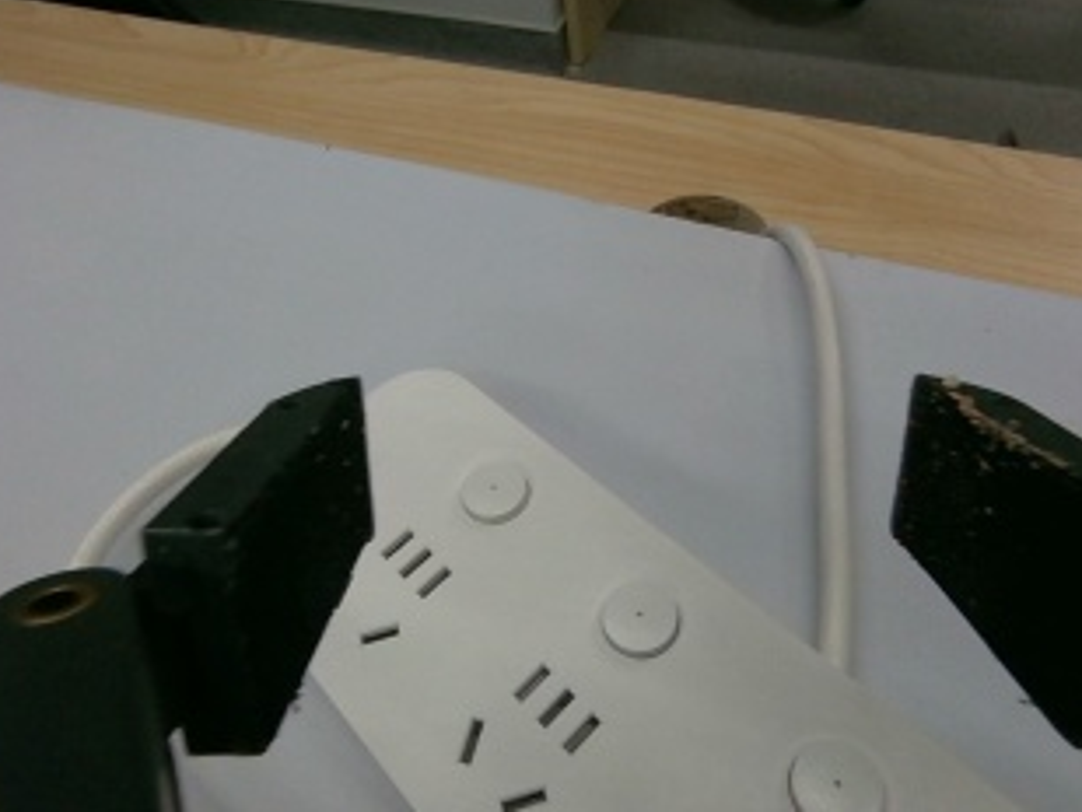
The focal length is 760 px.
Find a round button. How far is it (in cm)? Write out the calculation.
Location: (642, 610)
Edges: (604, 621), (677, 621)
Apparent size = 677 − 604 = 73 px
Real size ≈ 1.4 cm
Distance = focal length × real size / apparent size = 760 × 1.4 / 73 = 14.6 cm
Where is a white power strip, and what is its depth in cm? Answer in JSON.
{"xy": [555, 673], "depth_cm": 13.7}
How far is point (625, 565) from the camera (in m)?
0.149
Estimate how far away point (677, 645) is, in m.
0.138
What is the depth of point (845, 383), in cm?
21.3
